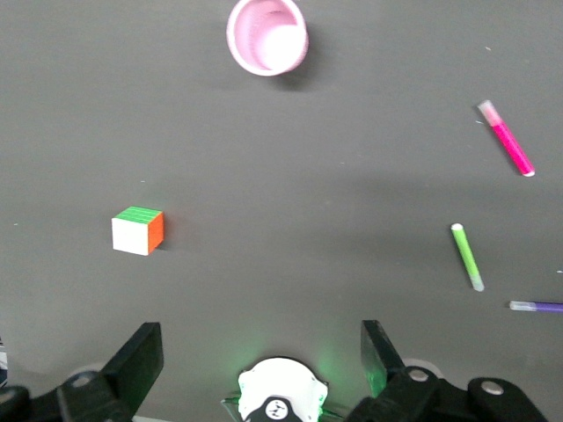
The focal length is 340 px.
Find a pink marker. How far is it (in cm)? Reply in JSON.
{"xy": [487, 109], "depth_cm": 47.6}
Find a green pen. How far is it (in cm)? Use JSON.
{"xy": [458, 230], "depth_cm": 54.1}
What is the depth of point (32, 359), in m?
0.802
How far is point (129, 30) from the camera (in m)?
0.504
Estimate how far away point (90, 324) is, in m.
0.737
